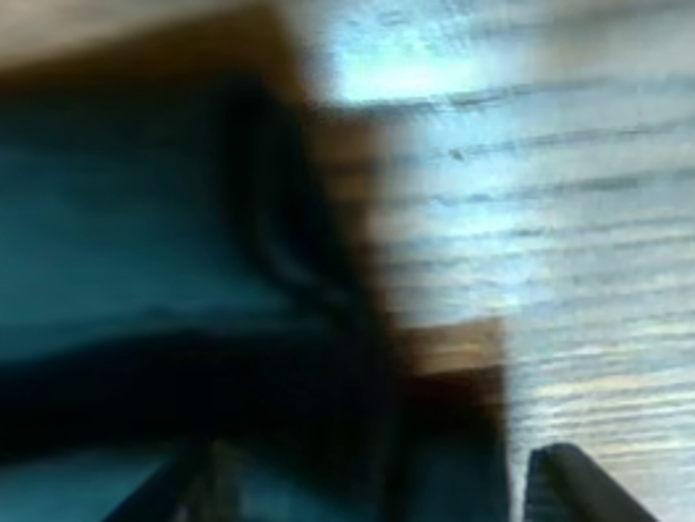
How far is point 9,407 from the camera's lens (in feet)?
0.556

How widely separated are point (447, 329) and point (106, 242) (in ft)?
0.191

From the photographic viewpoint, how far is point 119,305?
13.9cm

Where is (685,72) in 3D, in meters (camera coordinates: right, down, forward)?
(0.042, -0.023, 0.102)

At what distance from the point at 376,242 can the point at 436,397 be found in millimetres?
45

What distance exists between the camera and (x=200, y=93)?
11.3 centimetres

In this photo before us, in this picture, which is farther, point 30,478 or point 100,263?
point 30,478

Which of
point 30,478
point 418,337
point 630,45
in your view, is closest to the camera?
point 630,45

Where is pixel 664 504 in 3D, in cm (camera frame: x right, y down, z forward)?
(6.9, 5.2, 18.7)

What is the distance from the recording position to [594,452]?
17.4 cm

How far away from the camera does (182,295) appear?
135 millimetres

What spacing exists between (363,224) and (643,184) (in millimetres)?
41

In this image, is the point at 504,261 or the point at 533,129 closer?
the point at 533,129

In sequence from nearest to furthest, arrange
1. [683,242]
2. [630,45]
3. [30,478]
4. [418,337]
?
[630,45] < [683,242] < [418,337] < [30,478]

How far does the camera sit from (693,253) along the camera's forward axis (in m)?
0.126

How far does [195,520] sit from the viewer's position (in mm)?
83

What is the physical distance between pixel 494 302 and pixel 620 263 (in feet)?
0.071

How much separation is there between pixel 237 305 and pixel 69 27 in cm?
5.1

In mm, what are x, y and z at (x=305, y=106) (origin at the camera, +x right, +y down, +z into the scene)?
(-6, -21, 113)

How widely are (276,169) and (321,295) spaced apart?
2.6 cm

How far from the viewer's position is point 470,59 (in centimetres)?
10.4

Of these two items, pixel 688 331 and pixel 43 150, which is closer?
pixel 43 150

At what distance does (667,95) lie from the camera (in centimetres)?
10.5
